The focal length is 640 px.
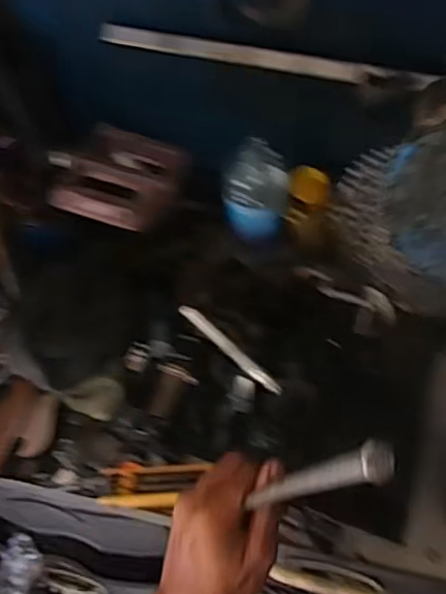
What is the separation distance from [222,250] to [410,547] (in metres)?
0.403

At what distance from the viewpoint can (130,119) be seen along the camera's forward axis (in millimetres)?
724

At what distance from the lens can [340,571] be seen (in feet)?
2.318

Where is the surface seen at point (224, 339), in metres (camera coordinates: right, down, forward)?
(0.002, 0.045, 0.687)

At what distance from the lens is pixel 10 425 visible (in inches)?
26.68

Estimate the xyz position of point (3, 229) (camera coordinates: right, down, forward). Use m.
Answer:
(-0.236, -0.074, 0.697)

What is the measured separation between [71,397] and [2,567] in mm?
337

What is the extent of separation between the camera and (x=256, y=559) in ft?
1.488

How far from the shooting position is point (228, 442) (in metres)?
0.676

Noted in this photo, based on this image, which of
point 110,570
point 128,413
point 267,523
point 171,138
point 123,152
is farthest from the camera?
point 110,570

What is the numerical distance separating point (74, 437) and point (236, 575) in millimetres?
286

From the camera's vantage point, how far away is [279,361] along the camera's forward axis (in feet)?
2.275

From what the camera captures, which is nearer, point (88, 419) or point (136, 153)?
point (136, 153)

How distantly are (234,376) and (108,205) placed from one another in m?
0.252

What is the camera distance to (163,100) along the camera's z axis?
2.369 ft

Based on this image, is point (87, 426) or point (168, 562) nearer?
point (168, 562)

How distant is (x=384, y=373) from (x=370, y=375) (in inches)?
0.73

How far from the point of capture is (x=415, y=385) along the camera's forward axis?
738 mm

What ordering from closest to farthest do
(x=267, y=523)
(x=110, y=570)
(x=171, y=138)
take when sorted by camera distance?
1. (x=267, y=523)
2. (x=171, y=138)
3. (x=110, y=570)

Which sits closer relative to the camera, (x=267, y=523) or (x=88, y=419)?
(x=267, y=523)

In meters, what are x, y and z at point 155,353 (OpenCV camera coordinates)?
(-0.072, 0.060, 0.697)

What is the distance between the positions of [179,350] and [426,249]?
53.5 cm

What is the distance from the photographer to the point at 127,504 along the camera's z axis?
2.065 ft
